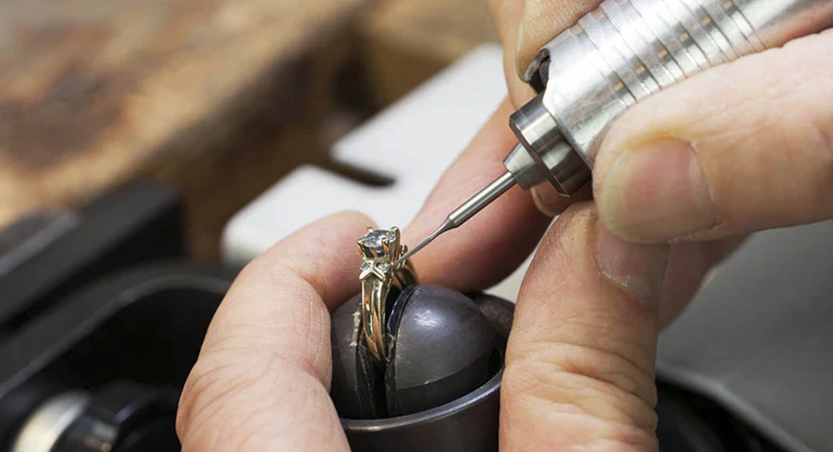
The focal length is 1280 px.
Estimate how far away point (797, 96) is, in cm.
15.8
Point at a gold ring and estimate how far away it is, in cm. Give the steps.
Pixel: (381, 283)
Endpoints: (374, 359), (386, 230)
Span in pixels = √((386 - 374)² + (359 - 230)²) = 130 px
Actual span ≈ 1.9 cm
Depth = focal length · actual span / span in pixels = 1280 · 1.9 / 130 = 18.7 cm
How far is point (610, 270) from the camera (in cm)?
18.1
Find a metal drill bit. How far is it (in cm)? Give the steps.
Pixel: (466, 210)
Endpoints: (394, 264), (511, 177)
Span in pixels = √((511 - 394)² + (264 - 177)²) = 146 px
Actual span ≈ 2.1 cm
Depth = focal length · actual span / span in pixels = 1280 · 2.1 / 146 = 18.4 cm
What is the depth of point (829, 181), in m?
0.16
